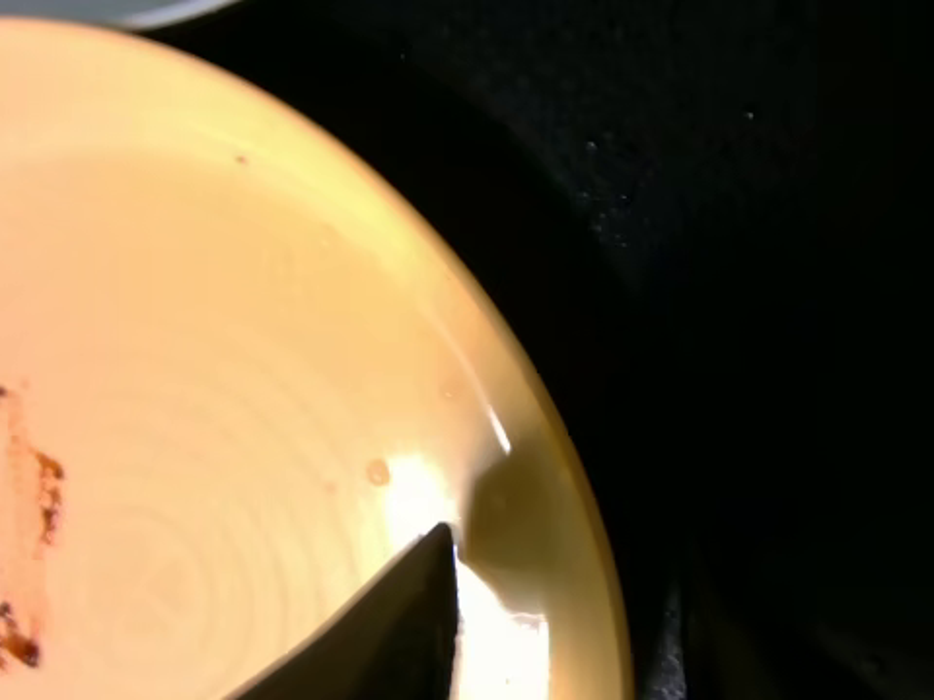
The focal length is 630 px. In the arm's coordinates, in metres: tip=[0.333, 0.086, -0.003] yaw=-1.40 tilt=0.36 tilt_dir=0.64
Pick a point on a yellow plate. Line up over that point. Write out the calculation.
Yellow plate: at (228, 323)
Spot straight below the gripper: (561, 577)
Gap right in the image ≈ -0.060 m
Gap up in the image ≈ 0.037 m
Image right, in the arm's axes = (cos(yaw), sin(yaw)) = (cos(-1.40), sin(-1.40)) = (0.170, -0.985)
Image up, in the arm's axes = (-sin(yaw), cos(yaw)) = (0.985, 0.170)
Move = gap right × image right + gap up × image up = -0.060 × (0.170, -0.985) + 0.037 × (0.985, 0.170) = (0.026, 0.065) m
Target = tip + move = (0.333, 0.086) + (0.026, 0.065) = (0.359, 0.151) m
Distance to move = √(0.026² + 0.065²) = 0.070 m
Lined up before the move (within 0.02 m)? 0.070 ≥ 0.02, so no
